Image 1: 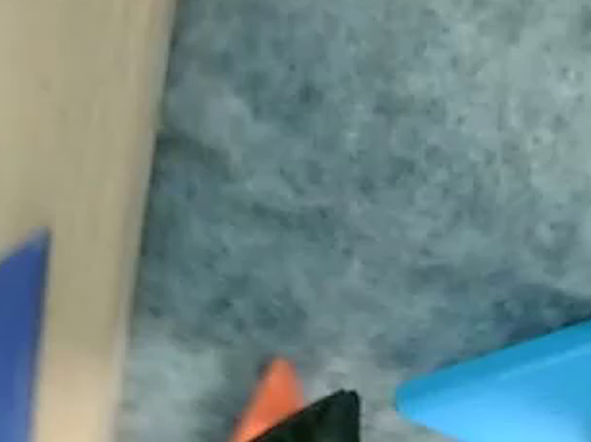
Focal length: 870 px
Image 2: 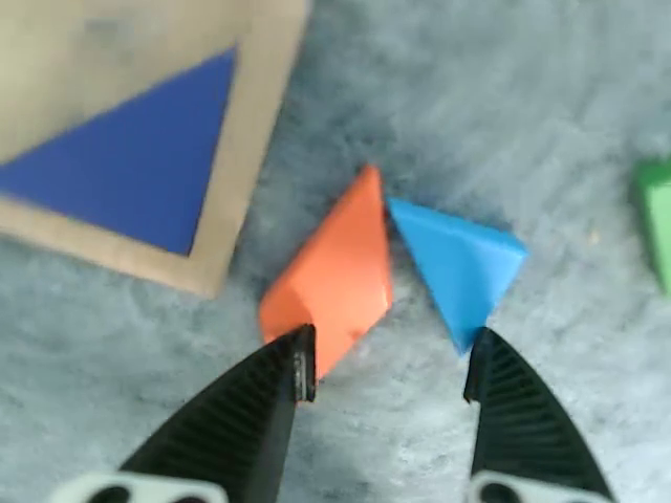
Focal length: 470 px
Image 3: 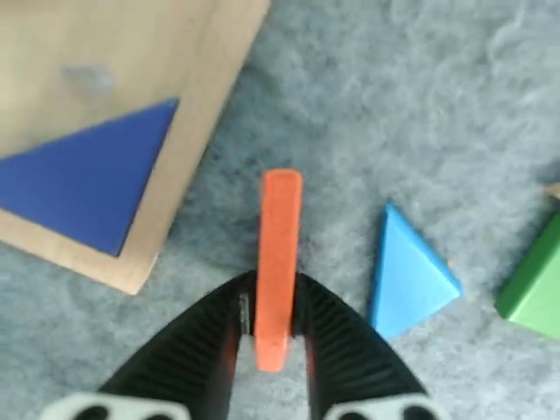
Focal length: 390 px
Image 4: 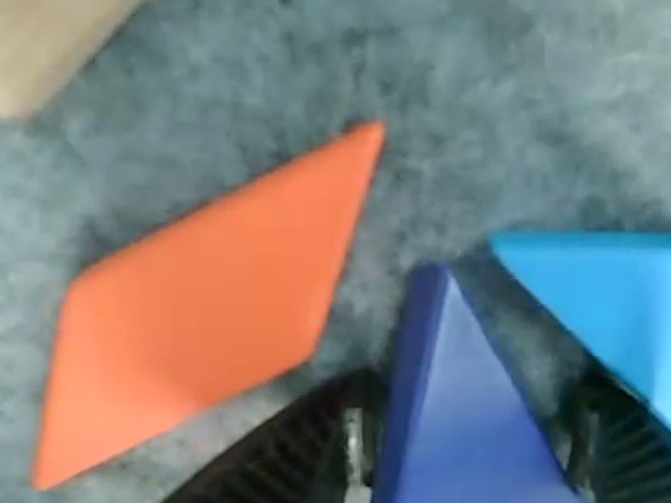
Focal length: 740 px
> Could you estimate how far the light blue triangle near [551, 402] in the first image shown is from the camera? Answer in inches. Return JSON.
{"answer_in": 4.4}
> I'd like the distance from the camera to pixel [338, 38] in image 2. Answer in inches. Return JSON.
{"answer_in": 3.7}
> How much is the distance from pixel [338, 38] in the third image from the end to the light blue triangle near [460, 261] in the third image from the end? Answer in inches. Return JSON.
{"answer_in": 2.2}
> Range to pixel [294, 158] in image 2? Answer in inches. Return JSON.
{"answer_in": 4.2}
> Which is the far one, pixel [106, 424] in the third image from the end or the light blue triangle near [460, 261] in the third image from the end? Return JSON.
{"answer": "pixel [106, 424] in the third image from the end"}
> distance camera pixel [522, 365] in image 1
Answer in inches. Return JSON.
{"answer_in": 4.4}
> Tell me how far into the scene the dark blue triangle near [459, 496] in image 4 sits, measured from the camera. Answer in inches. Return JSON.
{"answer_in": 4.3}
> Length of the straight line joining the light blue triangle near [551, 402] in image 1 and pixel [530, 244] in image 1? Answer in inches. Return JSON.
{"answer_in": 0.9}
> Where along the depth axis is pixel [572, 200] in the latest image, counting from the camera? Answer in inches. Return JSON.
{"answer_in": 4.0}
